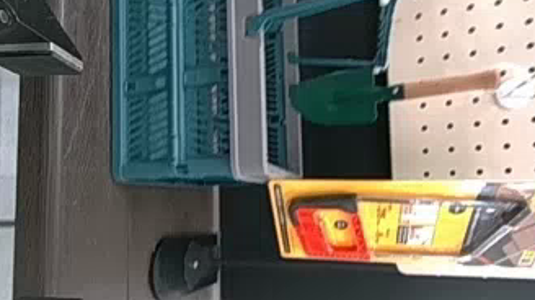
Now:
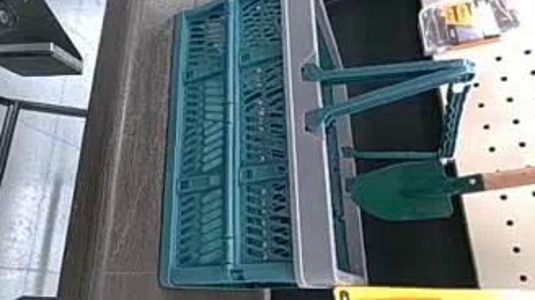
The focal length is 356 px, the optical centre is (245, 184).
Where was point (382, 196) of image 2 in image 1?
[319, 102]
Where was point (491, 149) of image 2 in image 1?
[420, 60]
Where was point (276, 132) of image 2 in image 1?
[221, 36]
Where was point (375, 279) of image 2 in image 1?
[310, 175]
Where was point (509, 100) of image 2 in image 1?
[443, 12]
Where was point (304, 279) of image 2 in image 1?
[239, 172]
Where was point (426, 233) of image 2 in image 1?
[356, 137]
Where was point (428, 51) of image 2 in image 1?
out of view
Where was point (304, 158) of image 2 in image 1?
[242, 63]
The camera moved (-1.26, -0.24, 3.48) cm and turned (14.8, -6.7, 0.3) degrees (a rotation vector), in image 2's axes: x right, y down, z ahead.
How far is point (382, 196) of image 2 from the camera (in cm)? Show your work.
Same point in image 1: (319, 102)
Lens distortion: small
With the camera's turn undone = (319, 102) rotated by (-14.8, 6.7, -0.3) degrees = (361, 194)
Parallax in x = 361 - 382 = -21 px
Pixels from centre = 361 - 245 = 116 px
Depth = (focal length · move right - pixels from centre · move ahead) / parallax = (356 · (-1.26) - 116 · 3.48) / (-21) = (-448.56 - 403.68) / (-21) = -852.24 / (-21) = 40.6 cm
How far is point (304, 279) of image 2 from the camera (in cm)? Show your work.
Same point in image 1: (239, 172)
Lens distortion: small
With the camera's turn undone = (239, 172) rotated by (-14.8, 6.7, -0.3) degrees = (282, 266)
Parallax in x = 282 - 304 = -22 px
Pixels from centre = 282 - 245 = 37 px
Depth = (focal length · move right - pixels from centre · move ahead) / parallax = (356 · (-1.26) - 37 · 3.48) / (-22) = (-448.56 - 128.76) / (-22) = -577.32 / (-22) = 26.2 cm
